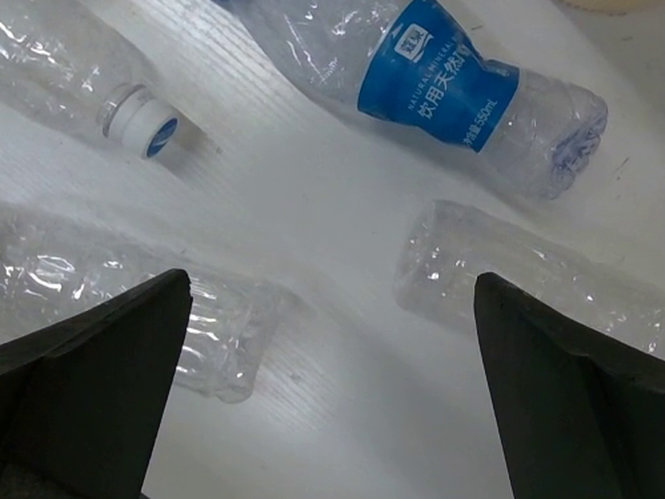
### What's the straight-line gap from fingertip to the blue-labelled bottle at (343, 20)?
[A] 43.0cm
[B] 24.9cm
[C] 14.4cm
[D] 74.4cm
C

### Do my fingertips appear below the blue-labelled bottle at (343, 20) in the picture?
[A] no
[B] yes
B

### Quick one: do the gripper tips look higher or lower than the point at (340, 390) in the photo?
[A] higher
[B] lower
A

